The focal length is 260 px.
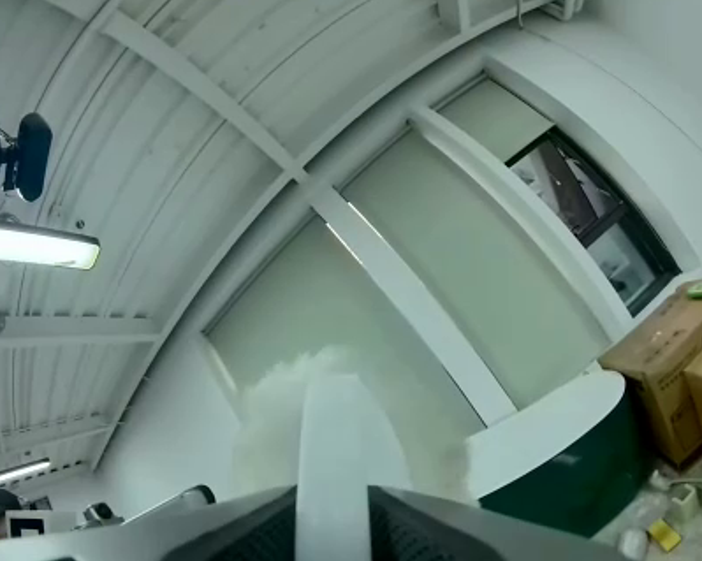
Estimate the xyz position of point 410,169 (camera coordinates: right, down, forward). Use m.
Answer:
(0.427, -0.813, 1.931)

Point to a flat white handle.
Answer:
(338, 507)

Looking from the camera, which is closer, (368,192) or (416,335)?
(416,335)

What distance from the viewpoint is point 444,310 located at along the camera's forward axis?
5.007 feet

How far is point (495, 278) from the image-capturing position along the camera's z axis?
5.229 feet

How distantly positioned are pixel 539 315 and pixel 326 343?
1.432 metres

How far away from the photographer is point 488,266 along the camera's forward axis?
1.624 m

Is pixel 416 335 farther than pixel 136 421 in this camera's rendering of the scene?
No

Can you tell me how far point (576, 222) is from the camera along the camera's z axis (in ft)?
5.670

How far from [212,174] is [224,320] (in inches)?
48.09

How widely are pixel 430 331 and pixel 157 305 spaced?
7.371 ft

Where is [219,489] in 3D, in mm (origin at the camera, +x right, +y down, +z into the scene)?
(-1231, 1844, 1763)

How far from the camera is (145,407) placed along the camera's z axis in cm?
228.5

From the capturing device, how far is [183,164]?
1.496 meters

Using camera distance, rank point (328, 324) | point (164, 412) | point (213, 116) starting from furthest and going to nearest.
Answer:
point (164, 412) → point (328, 324) → point (213, 116)

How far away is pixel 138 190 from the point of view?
1381mm

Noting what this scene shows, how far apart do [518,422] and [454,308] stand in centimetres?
78.4

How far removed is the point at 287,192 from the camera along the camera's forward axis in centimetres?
200.9
